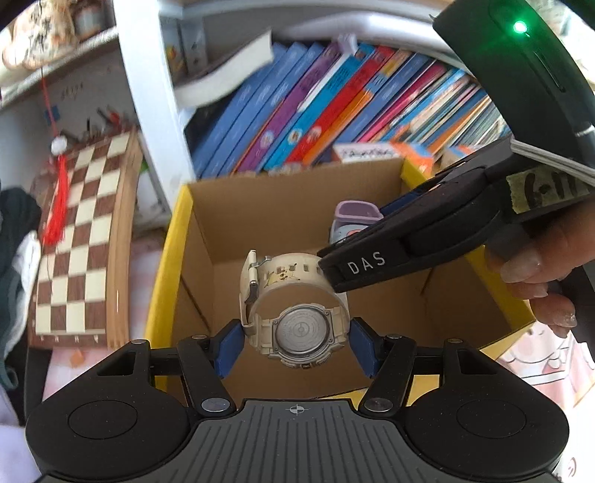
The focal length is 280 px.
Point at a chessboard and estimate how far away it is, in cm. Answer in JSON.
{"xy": [79, 304], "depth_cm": 21.8}
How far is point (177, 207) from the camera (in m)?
0.221
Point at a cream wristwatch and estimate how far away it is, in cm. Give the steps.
Pixel: (294, 319)
Endpoints: (291, 366), (297, 253)
Apparent span = √((297 − 291)² + (366 − 253)²) = 113 px
True span ≈ 5.7 cm
Distance from the camera = focal length × true span ÷ apparent span = 280 × 5.7 ÷ 113 = 14.1 cm
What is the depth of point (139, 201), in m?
0.370
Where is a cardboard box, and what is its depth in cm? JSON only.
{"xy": [222, 219], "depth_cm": 28.5}
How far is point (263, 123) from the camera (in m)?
0.347
